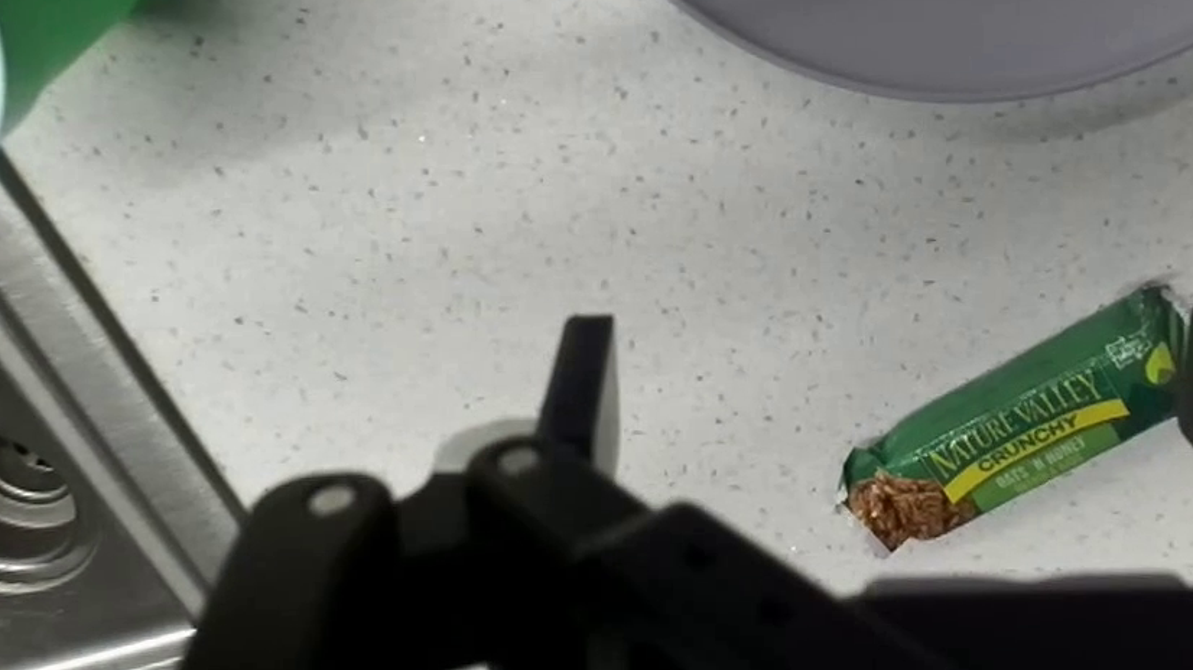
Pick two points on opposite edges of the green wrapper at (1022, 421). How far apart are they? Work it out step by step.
Real size ≈ 4.2 cm
Edges: (994, 368), (1054, 479)
Size in the image = √((1054 - 994)² + (479 - 368)²) = 126 px
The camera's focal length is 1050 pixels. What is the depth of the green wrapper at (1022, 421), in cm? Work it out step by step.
Depth = focal length · real size / size in the image = 1050 · 4.2 / 126 = 35.0 cm
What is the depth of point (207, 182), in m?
0.33
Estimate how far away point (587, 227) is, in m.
0.34
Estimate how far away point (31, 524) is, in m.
0.59
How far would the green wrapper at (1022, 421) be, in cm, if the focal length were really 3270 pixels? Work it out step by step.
Depth = focal length · real size / size in the image = 3270 · 4.2 / 126 = 109.0 cm
